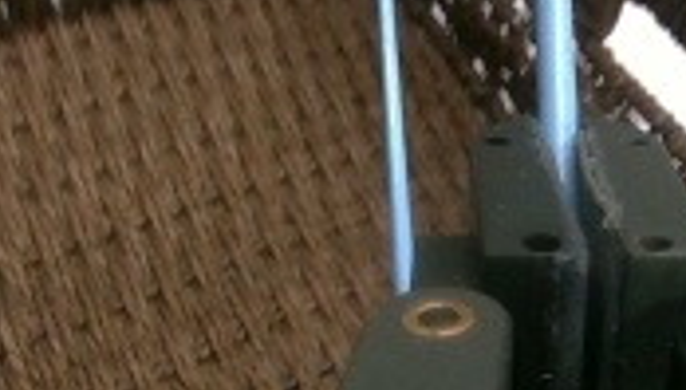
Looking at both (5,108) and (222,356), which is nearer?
(222,356)

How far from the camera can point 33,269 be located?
0.887ft

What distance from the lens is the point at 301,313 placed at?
270 mm

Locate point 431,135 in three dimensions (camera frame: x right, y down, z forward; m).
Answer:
(0.034, -0.022, 0.325)

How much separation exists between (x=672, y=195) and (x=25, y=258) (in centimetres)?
22.1

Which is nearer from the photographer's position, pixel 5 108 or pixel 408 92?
pixel 5 108

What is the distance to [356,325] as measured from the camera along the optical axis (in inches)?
10.58

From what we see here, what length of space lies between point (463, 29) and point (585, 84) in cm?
6.9

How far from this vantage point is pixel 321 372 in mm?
257

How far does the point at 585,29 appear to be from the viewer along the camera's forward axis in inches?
11.00

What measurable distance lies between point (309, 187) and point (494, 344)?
0.23 metres

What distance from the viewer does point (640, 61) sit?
0.38 metres

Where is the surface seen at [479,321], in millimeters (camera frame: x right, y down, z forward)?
(13, 12, 77)

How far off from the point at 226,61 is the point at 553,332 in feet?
0.86

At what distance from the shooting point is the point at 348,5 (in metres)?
0.36

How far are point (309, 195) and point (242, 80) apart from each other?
0.06 m

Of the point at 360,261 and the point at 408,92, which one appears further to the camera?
the point at 408,92

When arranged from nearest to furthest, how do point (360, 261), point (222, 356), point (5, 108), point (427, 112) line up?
point (222, 356), point (360, 261), point (5, 108), point (427, 112)

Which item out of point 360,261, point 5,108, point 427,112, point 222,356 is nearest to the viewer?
point 222,356

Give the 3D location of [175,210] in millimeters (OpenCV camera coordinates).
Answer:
(-52, 6, 290)

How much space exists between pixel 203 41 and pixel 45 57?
0.05 meters

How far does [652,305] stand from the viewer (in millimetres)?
83

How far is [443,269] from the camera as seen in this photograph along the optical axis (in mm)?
95
